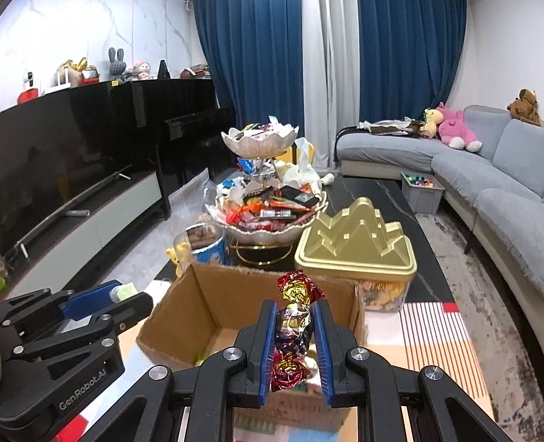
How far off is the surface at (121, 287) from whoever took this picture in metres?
0.17 meters, roughly.
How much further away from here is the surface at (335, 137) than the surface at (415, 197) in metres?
Something like 0.97 meters.
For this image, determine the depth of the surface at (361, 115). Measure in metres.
I'd say 2.31 meters.
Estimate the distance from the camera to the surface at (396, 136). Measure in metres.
I'd estimate 1.78 meters.
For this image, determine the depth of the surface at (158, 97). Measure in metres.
1.70 meters.
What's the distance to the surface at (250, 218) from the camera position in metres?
Maybe 0.55 meters.
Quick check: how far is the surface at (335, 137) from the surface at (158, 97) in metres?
~1.75 meters
